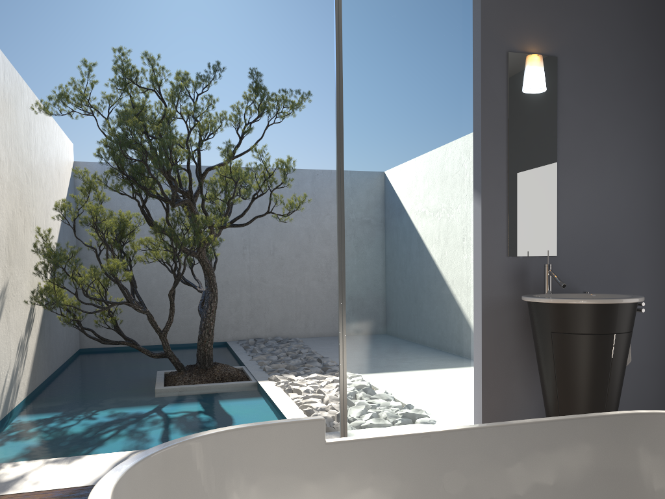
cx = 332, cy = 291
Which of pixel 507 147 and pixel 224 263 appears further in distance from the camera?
pixel 224 263

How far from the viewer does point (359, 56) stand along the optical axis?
11.3 ft

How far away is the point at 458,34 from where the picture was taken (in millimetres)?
3608

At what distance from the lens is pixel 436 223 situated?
11.9ft

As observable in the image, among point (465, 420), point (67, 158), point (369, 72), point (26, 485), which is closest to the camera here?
point (26, 485)

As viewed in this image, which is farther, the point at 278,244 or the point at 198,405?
the point at 278,244

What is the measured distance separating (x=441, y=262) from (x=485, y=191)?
1.69 ft

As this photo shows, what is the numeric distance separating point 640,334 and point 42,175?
596 cm

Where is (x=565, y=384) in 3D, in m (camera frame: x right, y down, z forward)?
(1.29, 0.52, 3.16)

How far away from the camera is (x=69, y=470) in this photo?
334 cm

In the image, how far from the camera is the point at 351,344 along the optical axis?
3.49m

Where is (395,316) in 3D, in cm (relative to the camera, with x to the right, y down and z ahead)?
(39, 16, 356)

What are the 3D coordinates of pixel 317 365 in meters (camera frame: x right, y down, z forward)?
(-0.17, 0.87, 6.70)

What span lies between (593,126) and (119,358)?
6500mm

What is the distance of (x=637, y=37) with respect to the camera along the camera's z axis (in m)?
3.84

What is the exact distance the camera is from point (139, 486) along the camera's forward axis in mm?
1345

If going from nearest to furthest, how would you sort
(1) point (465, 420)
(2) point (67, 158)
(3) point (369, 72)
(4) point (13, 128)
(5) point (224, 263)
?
(3) point (369, 72) < (1) point (465, 420) < (4) point (13, 128) < (2) point (67, 158) < (5) point (224, 263)

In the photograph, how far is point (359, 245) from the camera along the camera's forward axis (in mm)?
3481

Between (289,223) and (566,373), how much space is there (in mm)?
6650

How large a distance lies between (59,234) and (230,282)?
270cm

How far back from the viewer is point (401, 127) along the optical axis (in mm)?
3527

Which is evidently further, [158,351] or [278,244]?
[278,244]

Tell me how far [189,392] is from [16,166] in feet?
8.53
